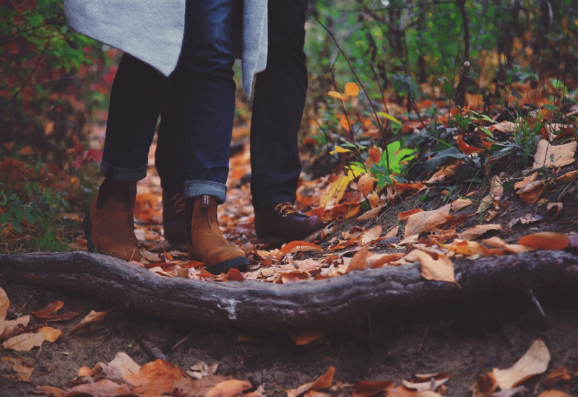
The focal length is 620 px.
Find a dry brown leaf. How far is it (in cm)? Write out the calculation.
Pixel: (524, 367)
Edges: (498, 385), (548, 350)
Size in the image = √((548 - 498)² + (385 - 350)²) = 61 px
Actual size ≈ 9.8 cm
Depth = focal length · actual size / size in the image = 620 · 9.8 / 61 = 99.6 cm
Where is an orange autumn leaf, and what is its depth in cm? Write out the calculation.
Pixel: (545, 241)
Edges: (518, 240), (569, 241)
Size in the image = √((569 - 518)² + (241 - 240)²) = 51 px
Actual size ≈ 8.9 cm
Depth = focal length · actual size / size in the image = 620 · 8.9 / 51 = 108.2 cm
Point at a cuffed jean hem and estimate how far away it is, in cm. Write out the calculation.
Pixel: (123, 172)
Edges: (100, 169), (146, 176)
Size in the image = √((146 - 100)² + (176 - 169)²) = 47 px
Actual size ≈ 11.2 cm
Depth = focal length · actual size / size in the image = 620 · 11.2 / 47 = 147.7 cm
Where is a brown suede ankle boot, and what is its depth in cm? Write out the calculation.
Pixel: (113, 221)
Edges: (110, 178), (113, 255)
Size in the image = √((113 - 110)² + (255 - 178)²) = 77 px
Actual size ≈ 19.0 cm
Depth = focal length · actual size / size in the image = 620 · 19.0 / 77 = 153.0 cm
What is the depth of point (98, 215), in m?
1.51
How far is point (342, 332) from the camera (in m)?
1.15
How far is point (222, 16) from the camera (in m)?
1.44
